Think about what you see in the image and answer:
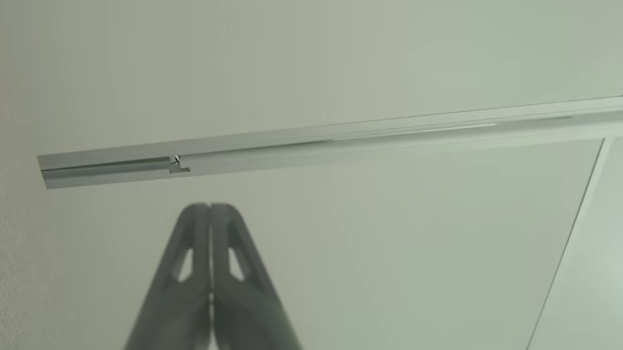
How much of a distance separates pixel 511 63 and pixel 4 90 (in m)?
0.574

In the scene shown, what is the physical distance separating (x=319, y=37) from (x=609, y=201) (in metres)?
0.547

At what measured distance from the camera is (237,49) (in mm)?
575

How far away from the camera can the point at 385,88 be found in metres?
0.640

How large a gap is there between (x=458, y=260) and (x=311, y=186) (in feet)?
0.949

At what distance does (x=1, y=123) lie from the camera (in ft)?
1.021

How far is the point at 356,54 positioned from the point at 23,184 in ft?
1.346

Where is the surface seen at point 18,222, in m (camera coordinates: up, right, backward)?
(-0.037, -0.213, -0.324)

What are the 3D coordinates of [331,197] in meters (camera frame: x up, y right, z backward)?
(-0.032, 0.027, -0.720)

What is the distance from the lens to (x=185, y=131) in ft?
2.049

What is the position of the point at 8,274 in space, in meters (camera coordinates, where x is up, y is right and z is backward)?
(-0.069, -0.202, -0.297)

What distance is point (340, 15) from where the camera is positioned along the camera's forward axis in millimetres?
571

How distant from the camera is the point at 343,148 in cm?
68.5

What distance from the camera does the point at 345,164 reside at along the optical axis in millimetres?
698

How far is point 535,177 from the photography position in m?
0.772

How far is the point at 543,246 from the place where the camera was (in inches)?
33.78

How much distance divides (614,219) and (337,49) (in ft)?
1.836
